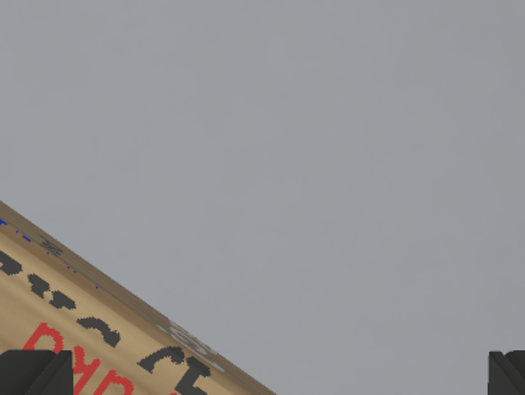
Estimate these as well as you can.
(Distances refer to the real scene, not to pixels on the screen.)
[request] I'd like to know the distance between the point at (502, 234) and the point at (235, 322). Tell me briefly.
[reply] 312 mm
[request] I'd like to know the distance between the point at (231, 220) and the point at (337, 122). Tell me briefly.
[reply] 155 mm
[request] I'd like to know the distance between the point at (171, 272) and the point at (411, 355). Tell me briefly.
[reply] 276 mm
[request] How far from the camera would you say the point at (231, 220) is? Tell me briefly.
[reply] Close to 913 mm.
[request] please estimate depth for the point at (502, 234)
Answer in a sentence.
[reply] I'd estimate 955 mm.
